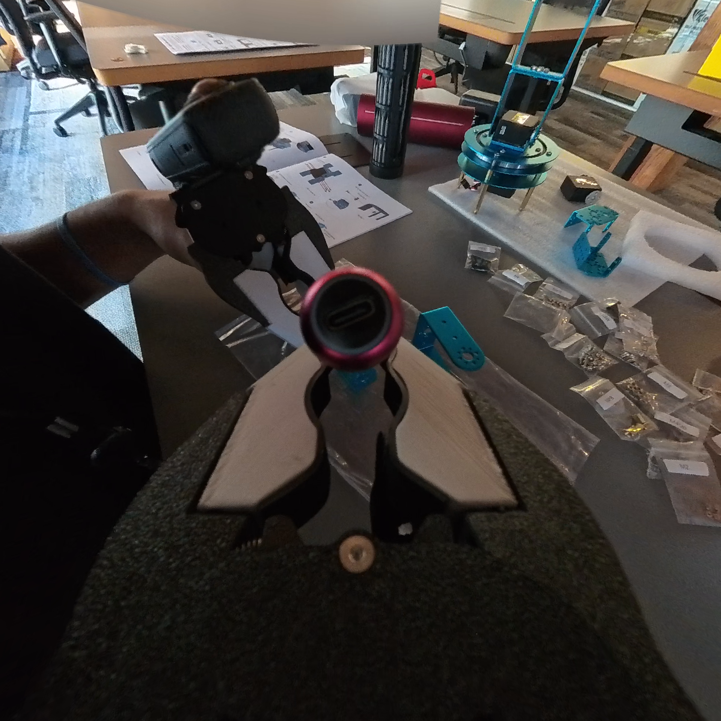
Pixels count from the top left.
closer to camera: pixel x=651, y=542 or pixel x=228, y=460?
Pixel x=228, y=460
I'd like to know the distance between pixel x=531, y=373 and pixel x=651, y=542. Answer in millimeters.
143mm
From where this photo was taken, how far away is pixel x=459, y=421? Answer in millimeters.
83mm
